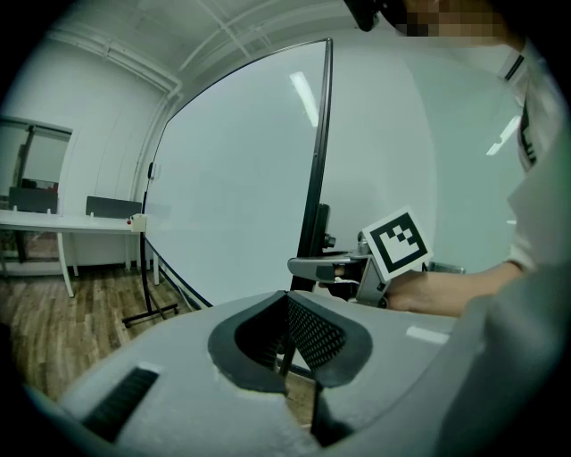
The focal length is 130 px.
> I want to know how far the surface at <266, 125> is from the camera. Use mm.
274 mm
> Has the surface at <341, 145> got more than 260 mm of space between it and the camera? True or false?
true
> What's the depth to the surface at <331, 221>? Use mm.
657 mm
> Using depth, how far is the surface at <293, 202> from the surface at <333, 176>? Use mm.
521 mm
> The surface at <333, 176> is how far from the camera? Use mm.
651 mm
> What's the distance between the surface at <168, 292> and the surface at <341, 145>? Use mm.
2157 mm
